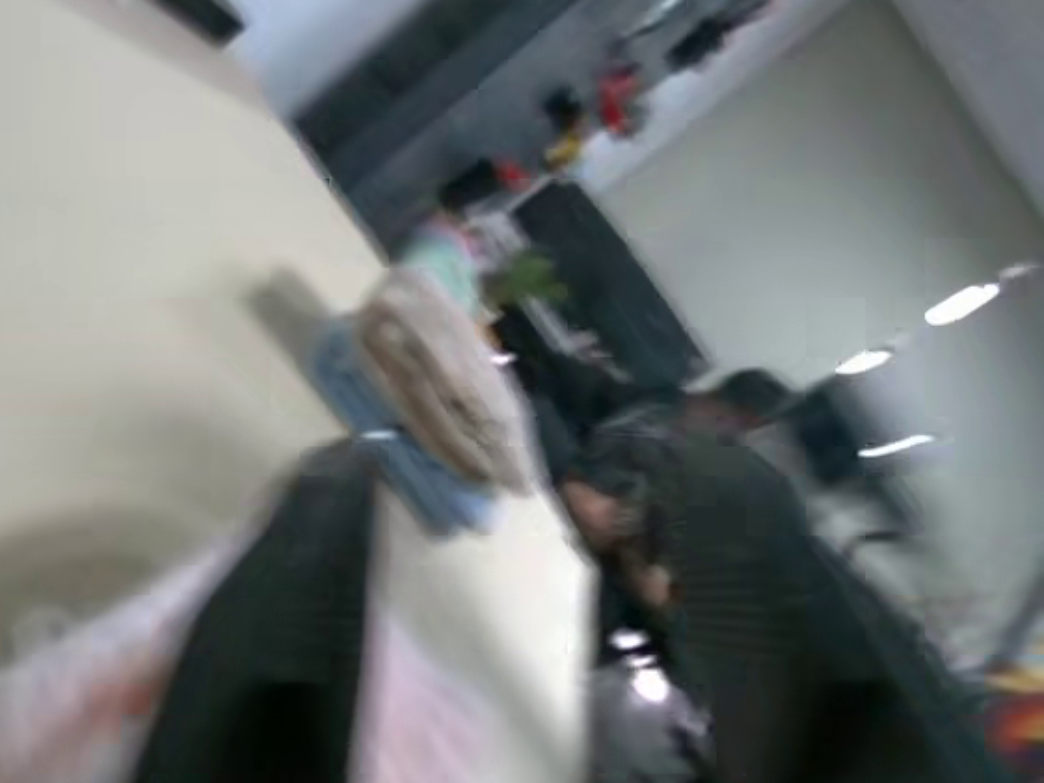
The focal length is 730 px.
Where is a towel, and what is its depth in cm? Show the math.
Location: (425, 354)
Edges: (378, 291), (525, 492)
Size in the image = √((525 − 378)² + (492 − 291)²) = 249 px
Actual size ≈ 16.5 cm
Depth = focal length × actual size / size in the image = 730 × 16.5 / 249 = 48.4 cm
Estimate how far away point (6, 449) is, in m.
0.221
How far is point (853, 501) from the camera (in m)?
0.284
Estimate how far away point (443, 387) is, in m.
0.464
